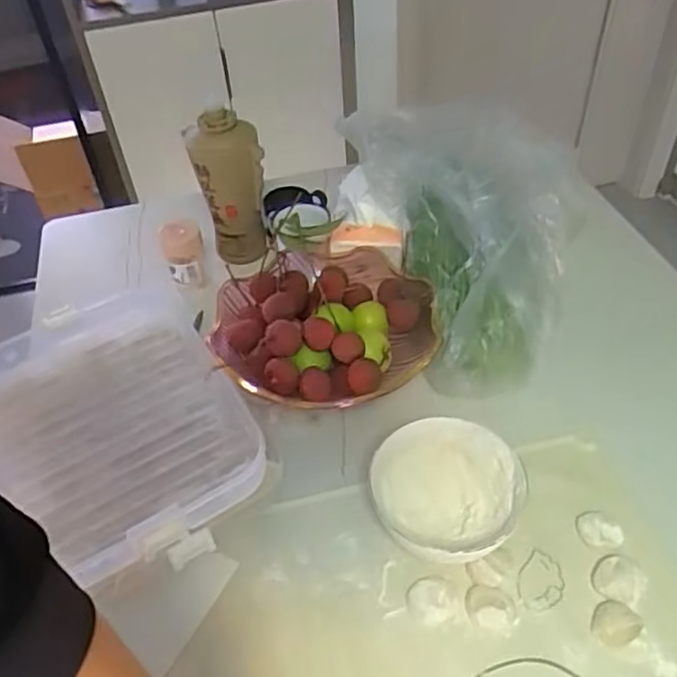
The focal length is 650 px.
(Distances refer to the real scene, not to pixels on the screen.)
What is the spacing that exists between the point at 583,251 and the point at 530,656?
14.50 inches

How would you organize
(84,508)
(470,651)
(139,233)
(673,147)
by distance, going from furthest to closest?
(673,147) > (139,233) > (84,508) > (470,651)

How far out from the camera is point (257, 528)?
594 mm

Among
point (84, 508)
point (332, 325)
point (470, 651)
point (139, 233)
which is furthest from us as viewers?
point (139, 233)

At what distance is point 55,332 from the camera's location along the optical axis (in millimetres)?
696

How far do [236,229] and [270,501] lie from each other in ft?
1.170

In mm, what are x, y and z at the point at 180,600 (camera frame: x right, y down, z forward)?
(-132, 218, 547)

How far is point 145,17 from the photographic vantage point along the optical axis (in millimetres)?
1228

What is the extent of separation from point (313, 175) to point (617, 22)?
128.2cm

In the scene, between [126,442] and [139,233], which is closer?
[126,442]

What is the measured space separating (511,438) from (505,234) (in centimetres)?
20.7

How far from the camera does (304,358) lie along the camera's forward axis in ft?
2.158

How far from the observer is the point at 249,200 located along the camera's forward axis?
780mm

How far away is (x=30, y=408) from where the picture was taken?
0.643 m

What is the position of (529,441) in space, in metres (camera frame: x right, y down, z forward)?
(0.189, 0.102, 0.645)

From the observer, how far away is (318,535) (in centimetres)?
58.8

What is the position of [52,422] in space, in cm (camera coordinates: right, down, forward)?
(-27.6, 8.1, 63.1)

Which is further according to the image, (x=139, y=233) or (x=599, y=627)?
(x=139, y=233)

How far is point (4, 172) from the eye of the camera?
163.6 centimetres

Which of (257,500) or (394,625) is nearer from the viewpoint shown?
(394,625)

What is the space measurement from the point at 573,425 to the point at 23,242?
1744mm

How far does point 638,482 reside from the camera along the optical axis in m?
0.620

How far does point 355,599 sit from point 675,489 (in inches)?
12.58
